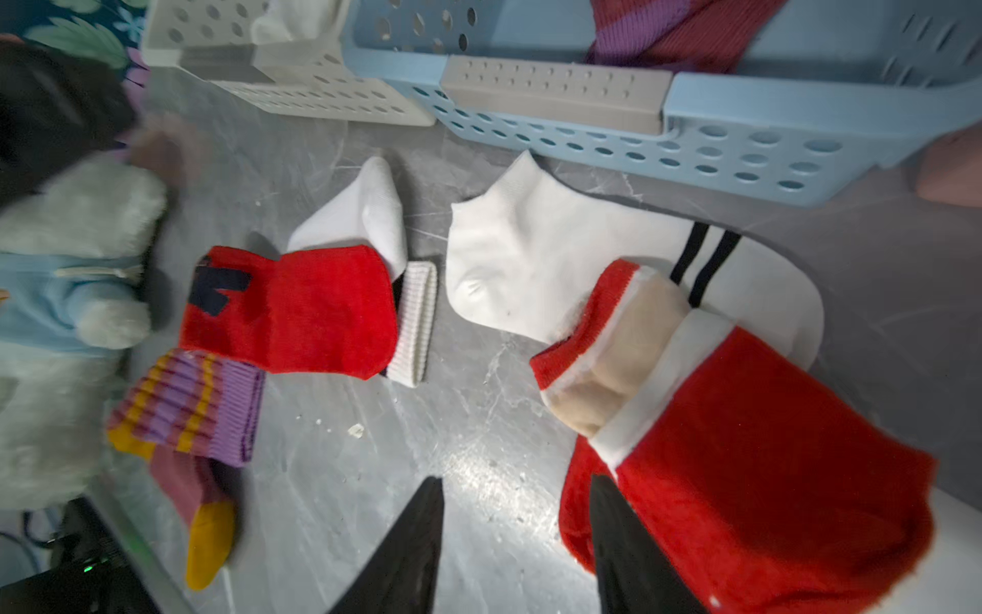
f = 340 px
### left or right of the jaws: the fluffy red Santa sock at 743,479
right

### Camera view: the smooth white striped sock at 532,265 left or right of the gripper?
right

### What's the depth to the smooth white striped sock at 532,265?
approximately 19.1 centimetres

